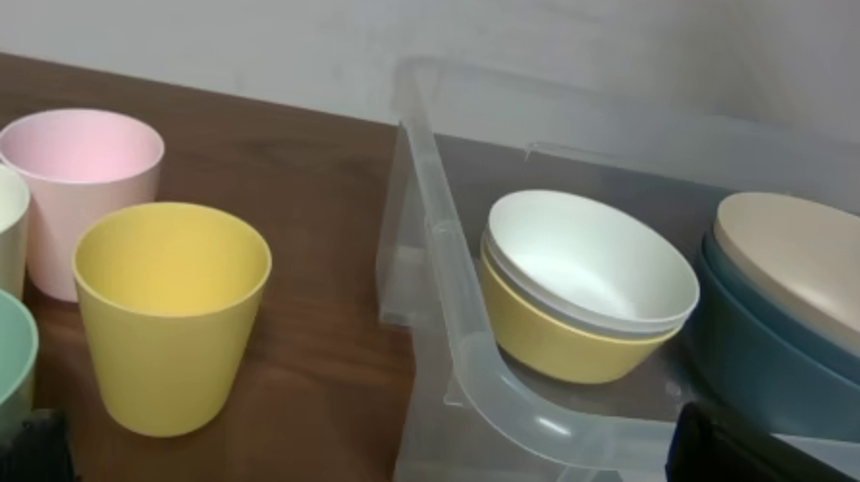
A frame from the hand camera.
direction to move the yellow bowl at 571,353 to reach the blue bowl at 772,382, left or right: right
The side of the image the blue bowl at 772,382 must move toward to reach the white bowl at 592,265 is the left.
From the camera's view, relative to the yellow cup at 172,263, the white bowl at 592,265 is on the right.
